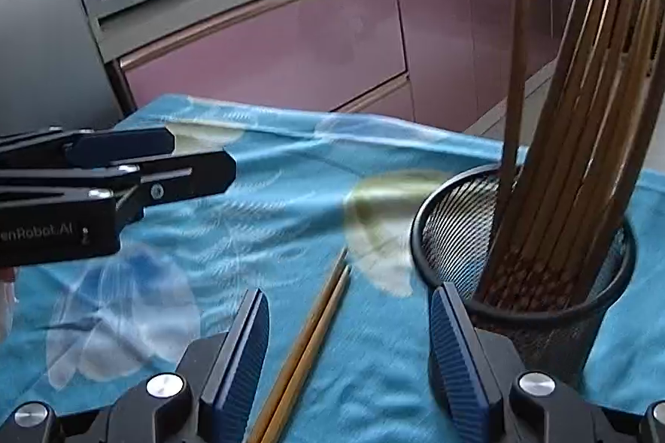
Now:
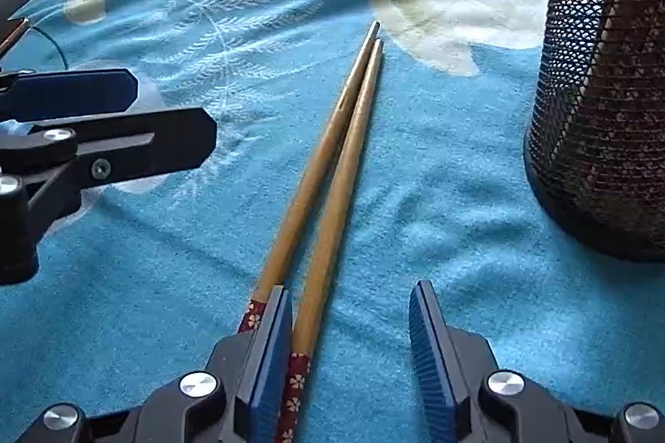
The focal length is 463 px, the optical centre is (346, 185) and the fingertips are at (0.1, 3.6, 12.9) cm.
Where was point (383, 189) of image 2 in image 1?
[333, 379]
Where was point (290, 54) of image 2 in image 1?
[283, 267]
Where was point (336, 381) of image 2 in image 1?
out of view
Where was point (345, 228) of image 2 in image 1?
[301, 398]
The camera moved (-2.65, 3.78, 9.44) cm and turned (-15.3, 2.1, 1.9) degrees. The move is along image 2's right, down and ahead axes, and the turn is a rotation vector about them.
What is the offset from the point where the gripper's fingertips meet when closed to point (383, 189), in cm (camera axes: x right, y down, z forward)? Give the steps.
Same point in image 1: (333, 379)
Lens distortion: small
With the camera's turn undone = (333, 379) rotated by (15.3, -2.1, -1.9) degrees = (321, 246)
Parallax in x = 321 - 383 = -62 px
Pixels from centre = 321 - 346 = -25 px
Depth = (focal length · move right - pixels from centre · move ahead) / parallax = (463 · (-2.65) - (-25) · 9.44) / (-62) = (-1226.95 - (-236)) / (-62) = -990.95 / (-62) = 16.0 cm
Right of the camera = (x - centre x) · depth / focal length = (383 - 346) · 16.0 / 463 = 1.3 cm
Down from the camera = (y - centre y) · depth / focal length = (189 - 185) · 16.0 / 463 = 0.1 cm
Offset = (right, down, depth) - fingertips = (1.3, 0.1, 16.0) - (0.1, 3.6, 12.9) = (1.2, -3.5, 3.1) cm
Between the fingers? no
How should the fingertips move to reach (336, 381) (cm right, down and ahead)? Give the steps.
Same point in image 1: out of view, so can't triangulate
Depth by eye ≈ 11.9 cm
Right of the camera ≈ -0.3 cm
Down from the camera ≈ 5.4 cm
Offset = (right, down, depth) - fingertips = (-0.3, 5.4, 11.9) - (0.1, 3.6, 12.9) = (-0.4, 1.8, -1.0) cm
Between the fingers? maybe
